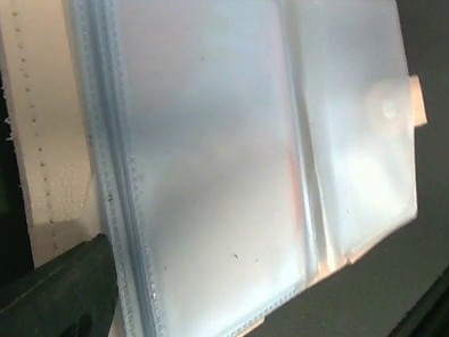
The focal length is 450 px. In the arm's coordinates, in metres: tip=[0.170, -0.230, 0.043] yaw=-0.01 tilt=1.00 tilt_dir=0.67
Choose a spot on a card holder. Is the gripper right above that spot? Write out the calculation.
Card holder: pixel (249, 107)
Where the gripper would land: (200, 247)
Error right in the picture ≈ 0.015 m
Error up in the picture ≈ 0.038 m
Picture right, in the arm's axes = (cos(yaw), sin(yaw)) = (cos(-0.01), sin(-0.01)) = (1.000, -0.010)
Picture up, in the arm's axes = (-sin(yaw), cos(yaw)) = (0.010, 1.000)
Move = error right * picture right + error up * picture up = 0.015 * (1.000, -0.010) + 0.038 * (0.010, 1.000) = (0.015, 0.038) m
New position = tip + move = (0.170, -0.230) + (0.015, 0.038) = (0.185, -0.192) m
Distance to move = sqrt(0.015^2 + 0.038^2) = 0.041 m
Lined up (within 0.02 m)? 0.041 >= 0.02, so no
